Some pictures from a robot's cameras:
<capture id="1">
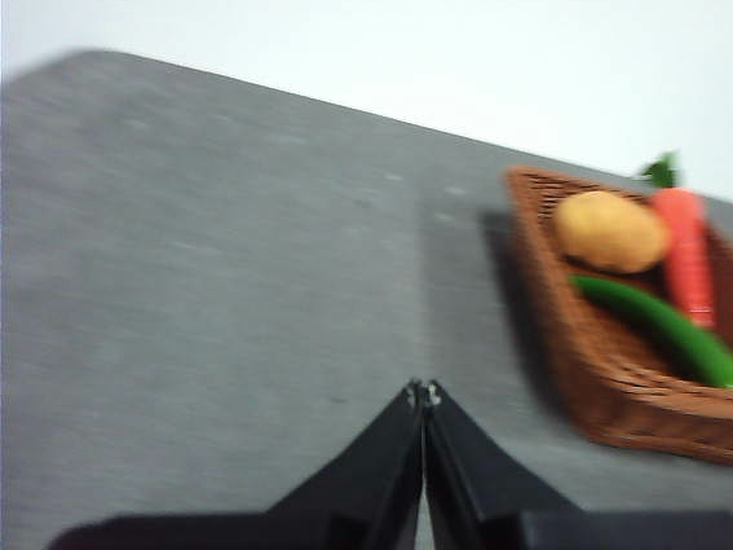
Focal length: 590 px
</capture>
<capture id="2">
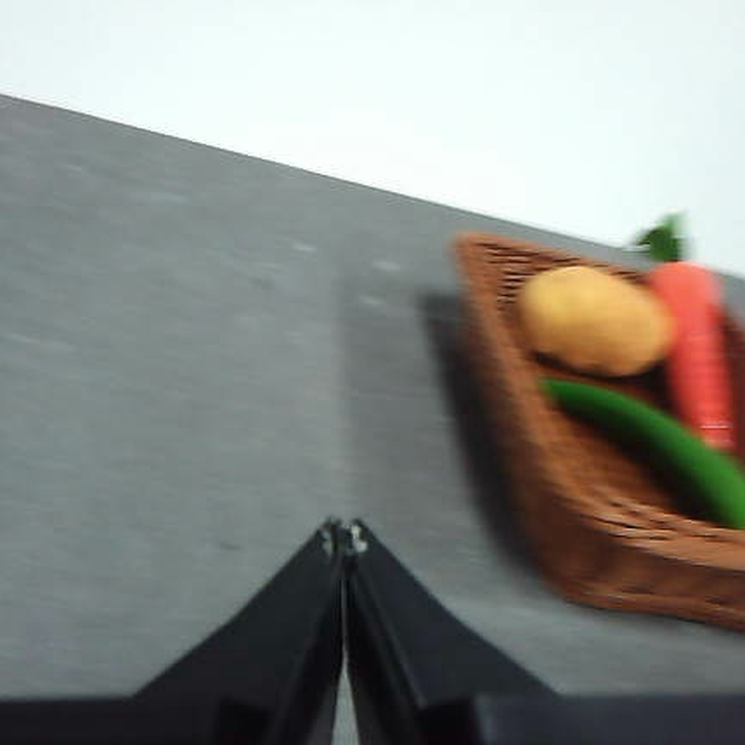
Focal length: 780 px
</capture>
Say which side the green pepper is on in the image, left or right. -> right
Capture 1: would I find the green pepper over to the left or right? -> right
